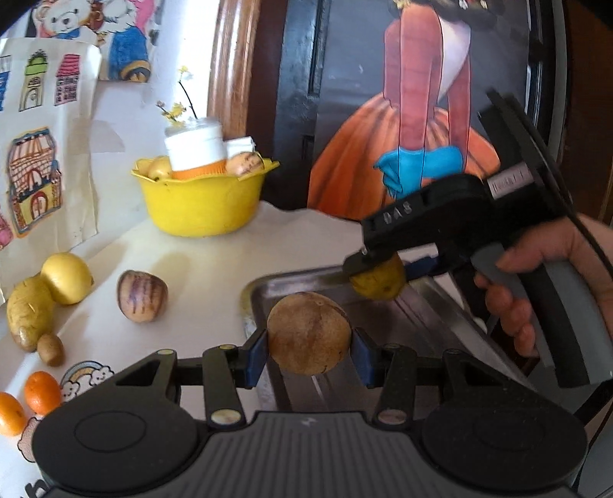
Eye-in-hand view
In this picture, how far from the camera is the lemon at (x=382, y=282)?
Roughly 9.3 inches.
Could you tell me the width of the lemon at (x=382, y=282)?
Roughly 1.7 inches.
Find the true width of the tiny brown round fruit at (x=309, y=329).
Roughly 1.6 inches.
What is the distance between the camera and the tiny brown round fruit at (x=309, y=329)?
Roughly 5.2 inches.
